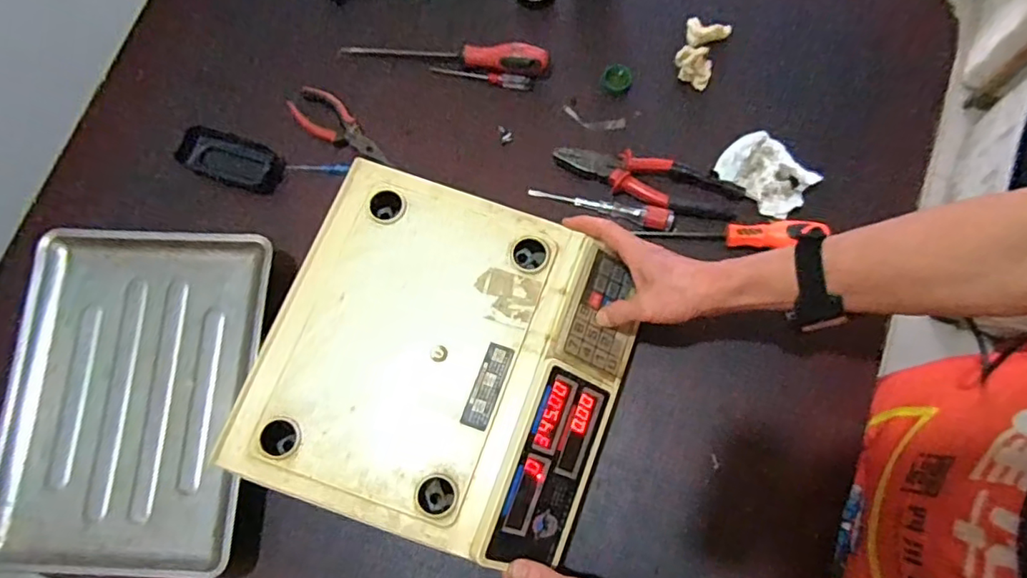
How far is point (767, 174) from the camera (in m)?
0.61
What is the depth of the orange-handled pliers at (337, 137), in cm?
65.0
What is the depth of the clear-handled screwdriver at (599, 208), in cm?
62.5
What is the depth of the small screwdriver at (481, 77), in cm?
66.0
